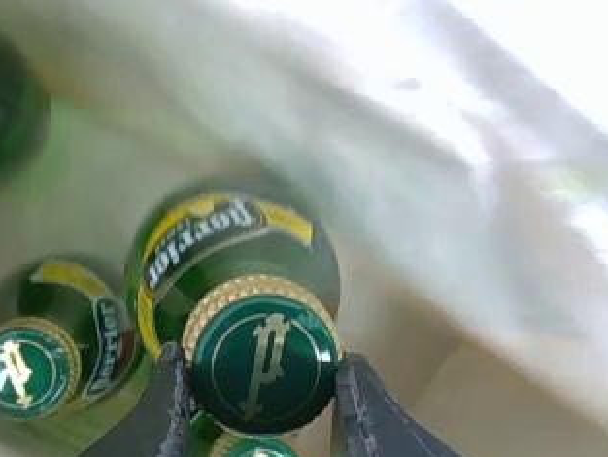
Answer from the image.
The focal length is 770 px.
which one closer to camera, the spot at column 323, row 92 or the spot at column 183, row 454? the spot at column 183, row 454
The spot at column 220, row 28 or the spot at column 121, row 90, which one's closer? the spot at column 220, row 28
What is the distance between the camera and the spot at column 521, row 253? 169mm
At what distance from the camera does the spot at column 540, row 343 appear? 192mm
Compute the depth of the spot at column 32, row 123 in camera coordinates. 327mm
